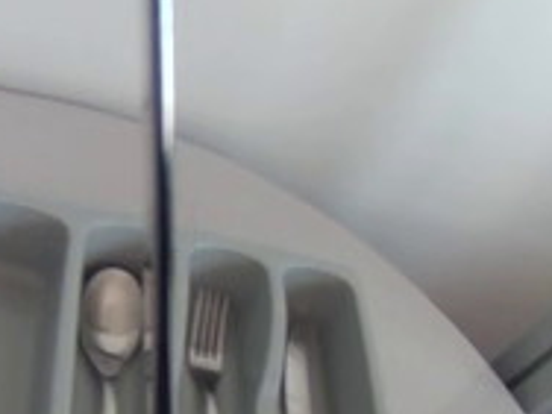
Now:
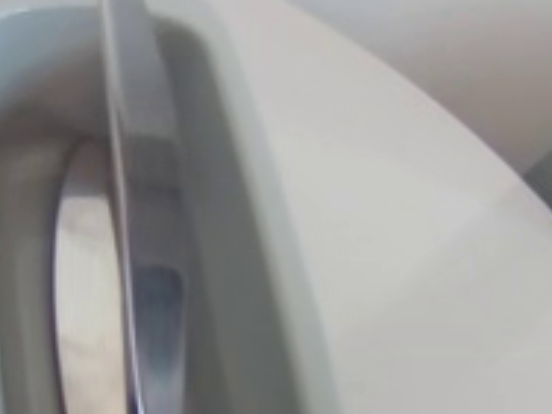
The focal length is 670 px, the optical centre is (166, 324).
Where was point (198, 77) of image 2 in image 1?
[349, 304]
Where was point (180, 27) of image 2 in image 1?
[345, 283]
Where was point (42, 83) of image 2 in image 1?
[289, 293]
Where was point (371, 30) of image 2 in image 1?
[425, 262]
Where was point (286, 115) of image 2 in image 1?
[372, 318]
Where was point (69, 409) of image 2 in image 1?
out of view
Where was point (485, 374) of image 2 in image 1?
out of view
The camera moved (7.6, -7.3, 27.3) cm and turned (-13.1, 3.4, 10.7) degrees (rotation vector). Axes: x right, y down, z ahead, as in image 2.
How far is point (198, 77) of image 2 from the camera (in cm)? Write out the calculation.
Match in image 1: (349, 304)
Lens distortion: too large to triangulate
Estimated depth ≈ 15.4 cm
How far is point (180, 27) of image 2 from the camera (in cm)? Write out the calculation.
Match in image 1: (345, 283)
Lens distortion: too large to triangulate
Estimated depth ≈ 15.5 cm
